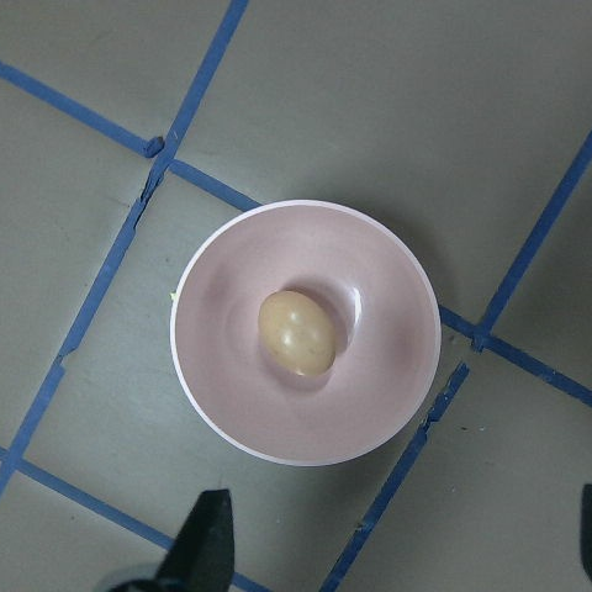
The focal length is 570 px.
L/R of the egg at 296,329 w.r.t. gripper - Left.
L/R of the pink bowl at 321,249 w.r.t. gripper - Left.
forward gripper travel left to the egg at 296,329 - 18.9 cm.
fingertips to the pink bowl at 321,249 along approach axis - 21.3 cm.
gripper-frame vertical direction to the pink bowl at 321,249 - Up.
